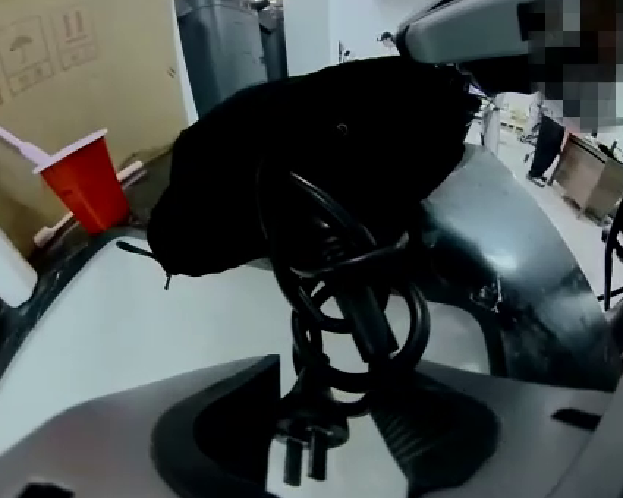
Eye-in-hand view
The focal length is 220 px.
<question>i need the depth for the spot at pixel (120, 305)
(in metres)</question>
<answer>0.129 metres</answer>
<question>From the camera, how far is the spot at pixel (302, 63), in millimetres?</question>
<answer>974 millimetres</answer>
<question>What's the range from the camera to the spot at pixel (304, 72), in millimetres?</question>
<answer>1004 millimetres</answer>
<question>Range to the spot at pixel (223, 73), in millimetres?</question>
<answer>664 millimetres</answer>
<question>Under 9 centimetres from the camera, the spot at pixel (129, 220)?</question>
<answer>no</answer>
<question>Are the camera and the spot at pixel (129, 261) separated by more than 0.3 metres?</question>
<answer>no</answer>
